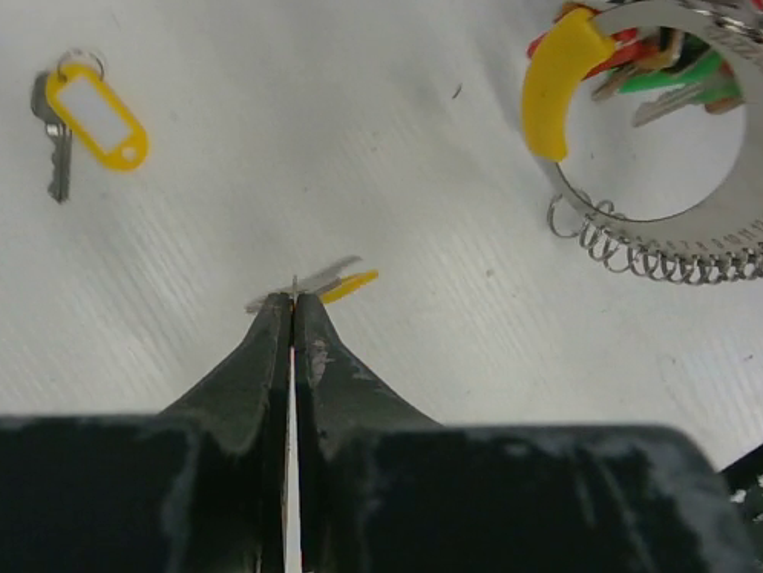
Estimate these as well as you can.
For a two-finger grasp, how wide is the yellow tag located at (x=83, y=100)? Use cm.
A gripper closing on the yellow tag located at (x=83, y=100) needs an opening of about 2.3 cm.
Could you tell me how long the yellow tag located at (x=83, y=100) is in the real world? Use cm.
The estimated length of the yellow tag located at (x=83, y=100) is 4.9 cm.
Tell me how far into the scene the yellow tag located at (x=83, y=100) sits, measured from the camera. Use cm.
Along the camera's viewing axis, the yellow tag located at (x=83, y=100) is 23.9 cm out.
